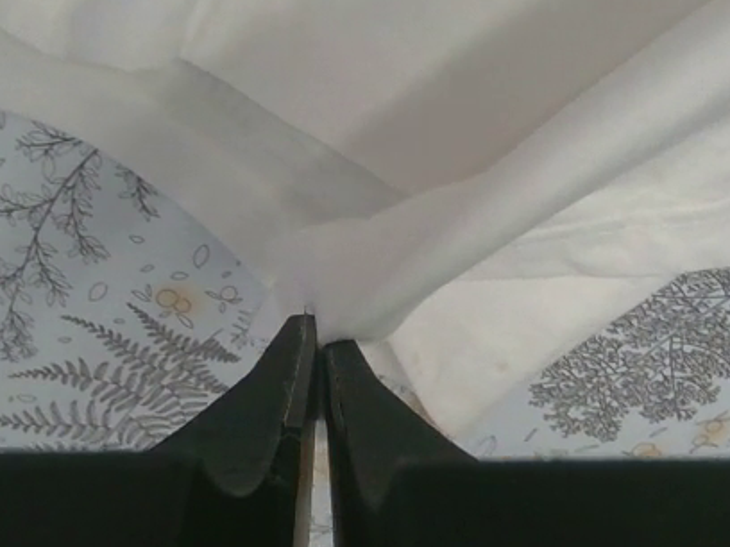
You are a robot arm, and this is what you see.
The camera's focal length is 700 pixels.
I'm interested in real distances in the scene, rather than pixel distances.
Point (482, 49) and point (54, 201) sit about 156 millimetres from each other.
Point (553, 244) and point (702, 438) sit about 145 millimetres from each other.
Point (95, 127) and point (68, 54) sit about 26 millimetres from each other.
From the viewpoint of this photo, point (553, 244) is 229 millimetres away.
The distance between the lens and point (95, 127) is 229 millimetres.
